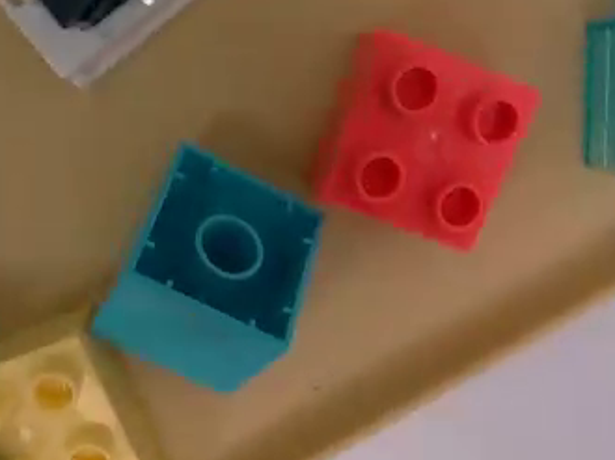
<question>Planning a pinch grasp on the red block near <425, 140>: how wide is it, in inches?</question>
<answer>1.3 inches</answer>
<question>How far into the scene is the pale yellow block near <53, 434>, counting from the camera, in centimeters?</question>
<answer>14.4 centimeters</answer>
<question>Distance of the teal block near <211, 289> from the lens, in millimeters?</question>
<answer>134 millimeters</answer>
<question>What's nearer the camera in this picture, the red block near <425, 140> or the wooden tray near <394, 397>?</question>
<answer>The red block</answer>
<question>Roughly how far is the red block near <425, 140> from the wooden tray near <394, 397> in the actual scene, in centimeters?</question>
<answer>5.9 centimeters</answer>
